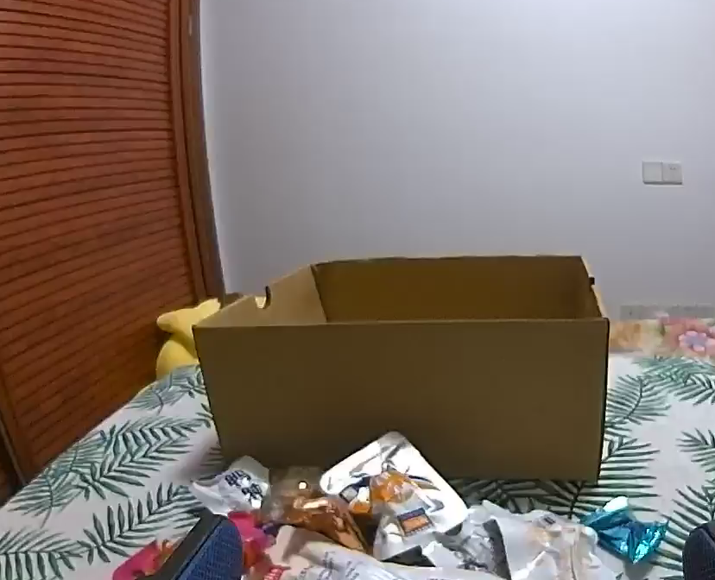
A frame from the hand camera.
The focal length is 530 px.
[INFO] nearer the camera, the spot at pixel [270, 253] or the spot at pixel [585, 211]: the spot at pixel [585, 211]
[INFO] nearer the camera, the spot at pixel [125, 245] or the spot at pixel [393, 193]: the spot at pixel [125, 245]
[INFO] nearer the camera, the spot at pixel [283, 175] or the spot at pixel [666, 307]: the spot at pixel [666, 307]
[INFO] Euclidean the spot at pixel [270, 253]–the spot at pixel [125, 245]: 1.32 meters
